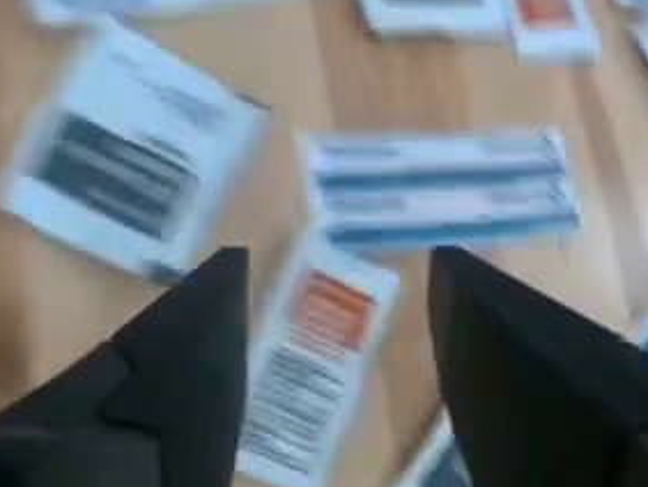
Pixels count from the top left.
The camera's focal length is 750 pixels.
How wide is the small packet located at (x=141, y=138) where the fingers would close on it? 5.0 cm
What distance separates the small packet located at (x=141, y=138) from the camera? 18.9 cm
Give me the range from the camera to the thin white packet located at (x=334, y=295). 19.8 cm
